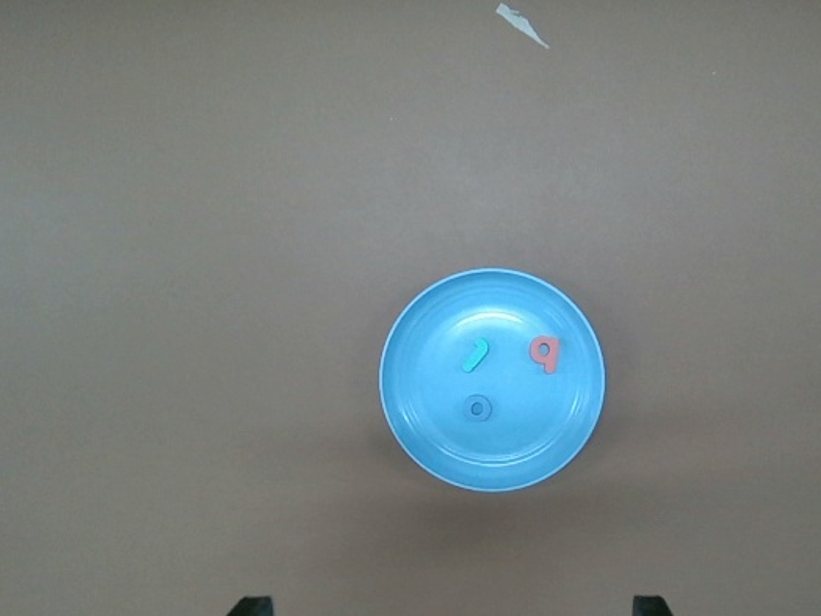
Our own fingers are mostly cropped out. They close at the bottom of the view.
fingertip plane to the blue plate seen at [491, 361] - 38.7 cm
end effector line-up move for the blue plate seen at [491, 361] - 0.7 cm right and 4.5 cm up
